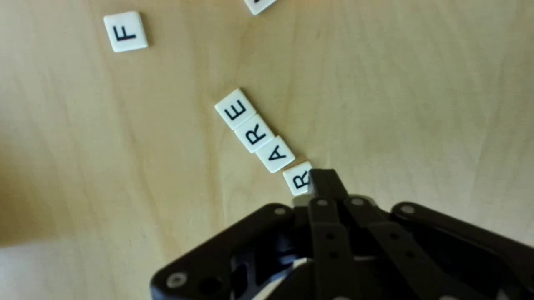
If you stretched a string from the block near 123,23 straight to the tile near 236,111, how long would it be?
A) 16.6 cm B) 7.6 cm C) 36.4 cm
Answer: B) 7.6 cm
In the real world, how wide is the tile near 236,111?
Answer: 1.8 cm
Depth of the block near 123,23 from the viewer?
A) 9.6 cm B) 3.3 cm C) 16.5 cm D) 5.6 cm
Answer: C) 16.5 cm
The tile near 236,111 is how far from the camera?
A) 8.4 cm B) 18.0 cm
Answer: B) 18.0 cm
